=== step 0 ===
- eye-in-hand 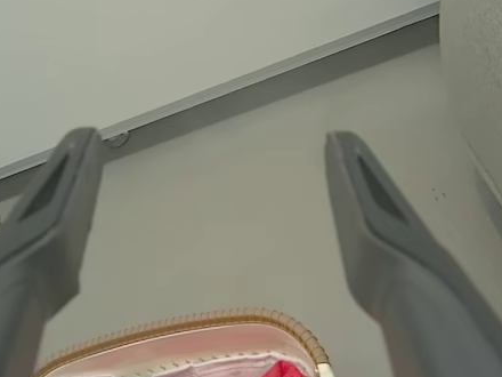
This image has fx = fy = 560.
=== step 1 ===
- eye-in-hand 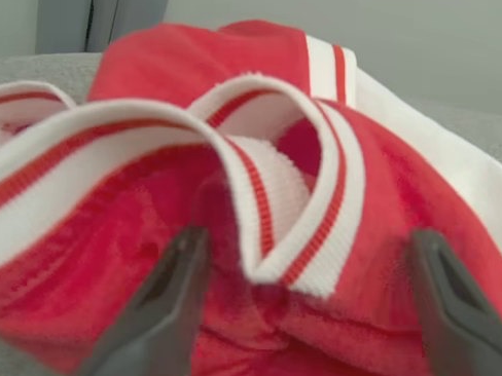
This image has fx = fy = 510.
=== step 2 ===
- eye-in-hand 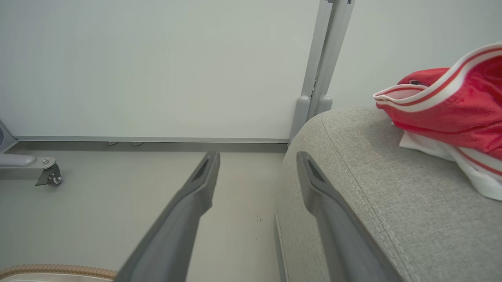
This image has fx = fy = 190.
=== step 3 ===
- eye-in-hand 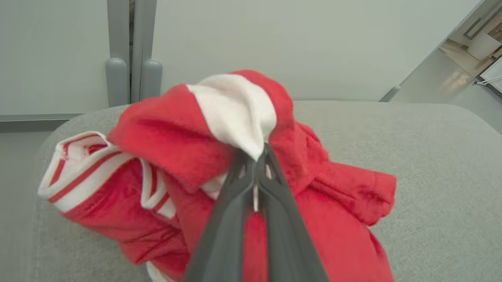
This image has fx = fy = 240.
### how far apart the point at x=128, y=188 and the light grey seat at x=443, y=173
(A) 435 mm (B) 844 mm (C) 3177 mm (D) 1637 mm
(A) 435 mm

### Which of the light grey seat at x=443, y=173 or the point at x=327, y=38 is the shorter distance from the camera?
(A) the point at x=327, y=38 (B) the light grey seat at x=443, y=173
(B) the light grey seat at x=443, y=173

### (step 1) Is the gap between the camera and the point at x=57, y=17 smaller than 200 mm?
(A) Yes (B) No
(B) No

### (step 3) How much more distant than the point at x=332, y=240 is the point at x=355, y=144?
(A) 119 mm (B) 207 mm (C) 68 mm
(B) 207 mm

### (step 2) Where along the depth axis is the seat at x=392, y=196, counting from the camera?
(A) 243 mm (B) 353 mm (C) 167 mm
(C) 167 mm

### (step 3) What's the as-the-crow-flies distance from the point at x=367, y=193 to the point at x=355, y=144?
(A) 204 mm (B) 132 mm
(A) 204 mm

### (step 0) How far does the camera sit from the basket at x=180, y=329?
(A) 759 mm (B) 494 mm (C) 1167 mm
(B) 494 mm

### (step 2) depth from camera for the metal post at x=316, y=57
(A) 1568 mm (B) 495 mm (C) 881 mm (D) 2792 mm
(B) 495 mm

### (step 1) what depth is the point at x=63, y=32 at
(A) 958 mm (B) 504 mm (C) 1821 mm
(B) 504 mm

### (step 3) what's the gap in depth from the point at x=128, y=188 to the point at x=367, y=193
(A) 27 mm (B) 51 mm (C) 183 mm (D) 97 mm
(A) 27 mm

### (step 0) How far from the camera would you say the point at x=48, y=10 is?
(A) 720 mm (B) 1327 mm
(A) 720 mm

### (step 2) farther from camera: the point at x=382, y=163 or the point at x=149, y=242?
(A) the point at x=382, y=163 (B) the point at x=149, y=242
(A) the point at x=382, y=163

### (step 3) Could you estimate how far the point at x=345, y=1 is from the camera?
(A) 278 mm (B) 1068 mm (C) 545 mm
(C) 545 mm

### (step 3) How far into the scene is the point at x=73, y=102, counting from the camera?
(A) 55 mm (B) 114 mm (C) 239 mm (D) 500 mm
(D) 500 mm

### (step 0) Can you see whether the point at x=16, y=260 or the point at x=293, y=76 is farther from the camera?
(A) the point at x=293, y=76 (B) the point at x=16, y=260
(A) the point at x=293, y=76

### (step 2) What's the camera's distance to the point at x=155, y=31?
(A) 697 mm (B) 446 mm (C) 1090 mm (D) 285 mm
(B) 446 mm

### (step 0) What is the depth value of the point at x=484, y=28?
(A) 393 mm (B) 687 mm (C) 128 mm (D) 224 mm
(A) 393 mm

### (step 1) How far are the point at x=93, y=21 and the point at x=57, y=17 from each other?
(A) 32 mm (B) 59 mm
(A) 32 mm

